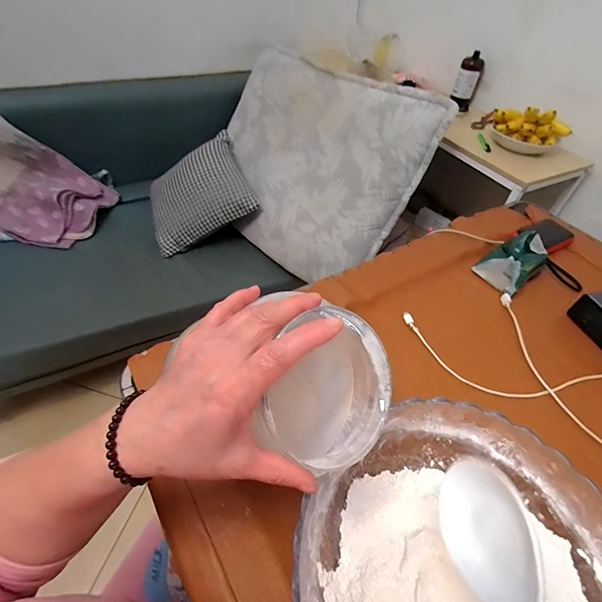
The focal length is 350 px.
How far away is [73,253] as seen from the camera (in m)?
1.207

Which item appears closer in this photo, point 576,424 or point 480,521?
point 480,521

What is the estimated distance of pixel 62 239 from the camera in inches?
46.52

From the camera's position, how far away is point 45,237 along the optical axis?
1.170 m

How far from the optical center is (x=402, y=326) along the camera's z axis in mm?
561

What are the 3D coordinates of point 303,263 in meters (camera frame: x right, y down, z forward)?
(0.008, -0.116, 1.098)

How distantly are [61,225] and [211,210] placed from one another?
1.725 feet

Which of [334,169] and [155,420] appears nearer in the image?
[155,420]

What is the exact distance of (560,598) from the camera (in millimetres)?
317

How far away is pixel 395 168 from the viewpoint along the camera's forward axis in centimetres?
95.9

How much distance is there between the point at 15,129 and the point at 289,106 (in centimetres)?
89.4

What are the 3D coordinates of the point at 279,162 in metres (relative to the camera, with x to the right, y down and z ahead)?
(-0.074, -0.469, 1.192)

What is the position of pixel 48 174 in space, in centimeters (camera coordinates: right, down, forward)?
(-92.3, -46.1, 128.7)

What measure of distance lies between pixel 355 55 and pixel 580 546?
4.724 ft

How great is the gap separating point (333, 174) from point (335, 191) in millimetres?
52

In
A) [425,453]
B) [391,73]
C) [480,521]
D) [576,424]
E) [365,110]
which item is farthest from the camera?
[391,73]

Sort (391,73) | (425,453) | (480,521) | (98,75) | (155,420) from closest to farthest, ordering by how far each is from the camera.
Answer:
(155,420) < (480,521) < (425,453) < (98,75) < (391,73)

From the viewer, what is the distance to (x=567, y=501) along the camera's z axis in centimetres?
34.0

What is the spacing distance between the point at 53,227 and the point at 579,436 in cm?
149.2

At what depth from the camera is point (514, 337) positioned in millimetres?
560

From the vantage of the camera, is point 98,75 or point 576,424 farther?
point 98,75

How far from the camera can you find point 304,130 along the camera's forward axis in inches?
45.54

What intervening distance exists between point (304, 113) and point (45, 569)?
1.226 m
